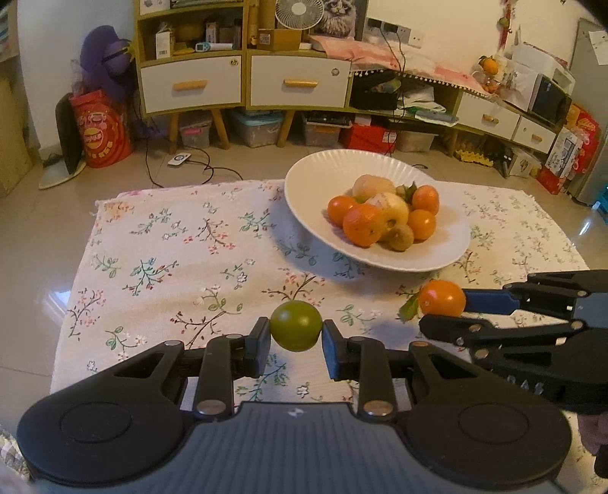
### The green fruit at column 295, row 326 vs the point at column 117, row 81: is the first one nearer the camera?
yes

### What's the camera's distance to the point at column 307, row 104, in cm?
95.1 cm

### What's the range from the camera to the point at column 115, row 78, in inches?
29.2 in

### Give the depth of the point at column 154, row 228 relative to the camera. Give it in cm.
28.3 cm

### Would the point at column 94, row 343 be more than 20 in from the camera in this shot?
no

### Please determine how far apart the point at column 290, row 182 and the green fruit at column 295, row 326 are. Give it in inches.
7.4 in

